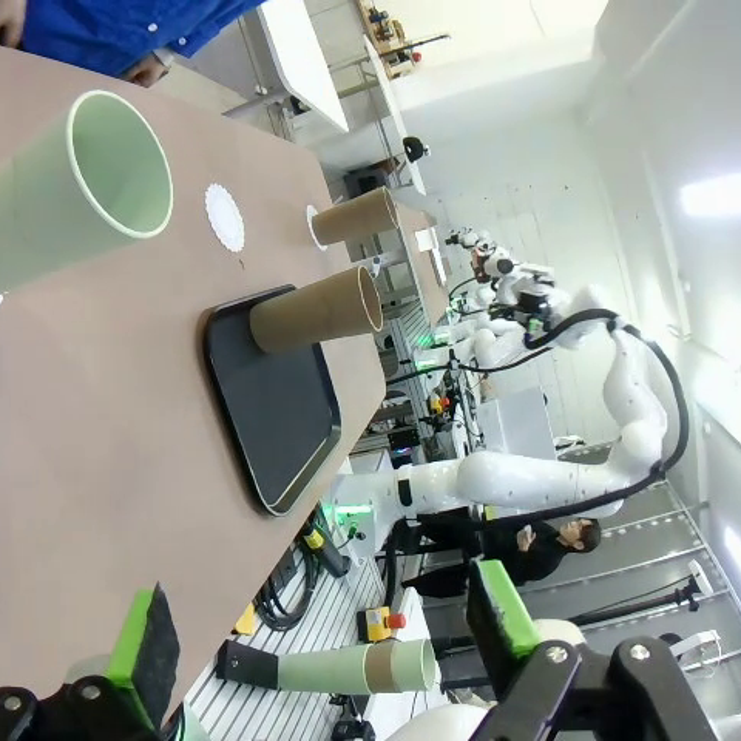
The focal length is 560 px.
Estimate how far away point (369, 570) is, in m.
1.36
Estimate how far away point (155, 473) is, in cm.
48.3
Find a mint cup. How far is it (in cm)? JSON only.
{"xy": [56, 192], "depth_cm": 23.4}
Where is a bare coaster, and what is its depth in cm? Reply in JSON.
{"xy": [226, 216], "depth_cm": 71.8}
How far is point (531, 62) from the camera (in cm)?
373.4
